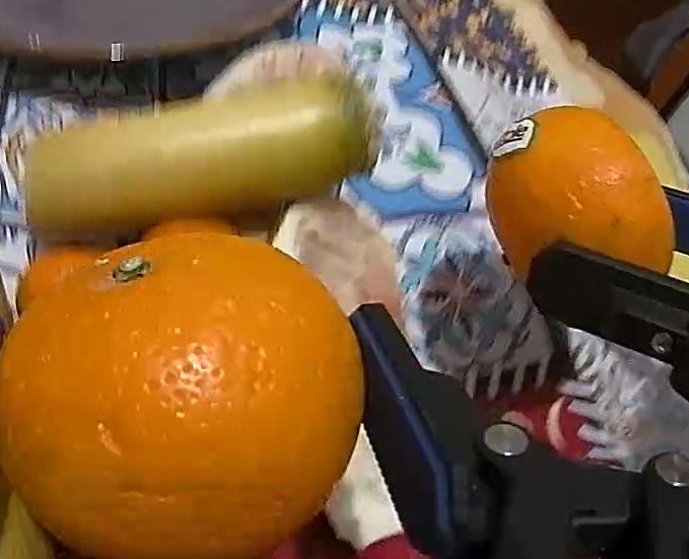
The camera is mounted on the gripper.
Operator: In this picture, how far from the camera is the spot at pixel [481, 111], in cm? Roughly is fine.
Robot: 29
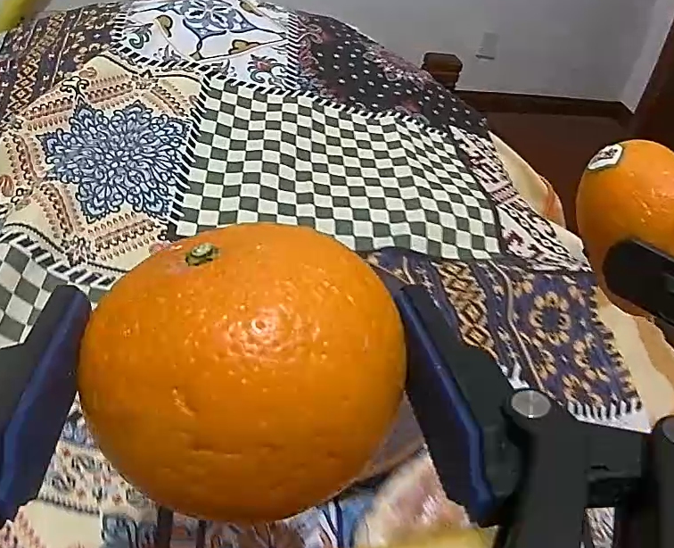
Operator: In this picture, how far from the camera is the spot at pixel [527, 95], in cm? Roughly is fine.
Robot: 192
